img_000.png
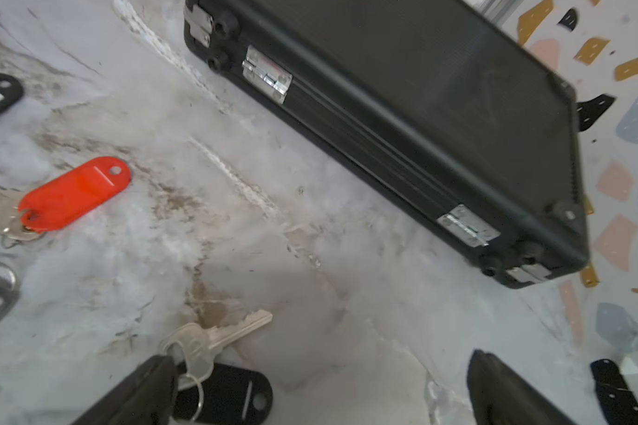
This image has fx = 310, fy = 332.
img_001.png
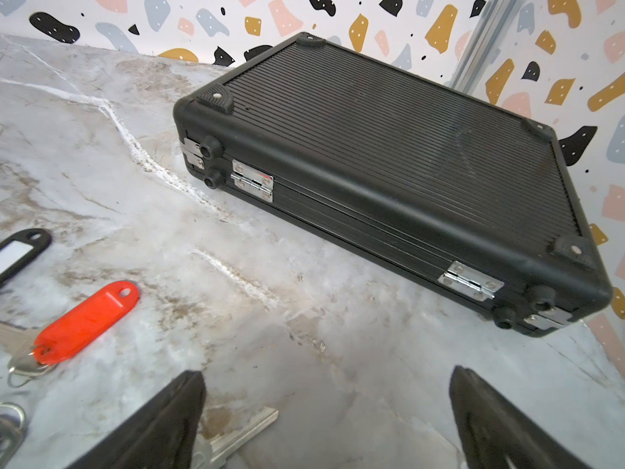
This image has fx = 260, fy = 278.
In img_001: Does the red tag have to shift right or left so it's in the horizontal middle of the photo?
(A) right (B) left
A
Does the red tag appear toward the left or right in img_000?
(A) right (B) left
B
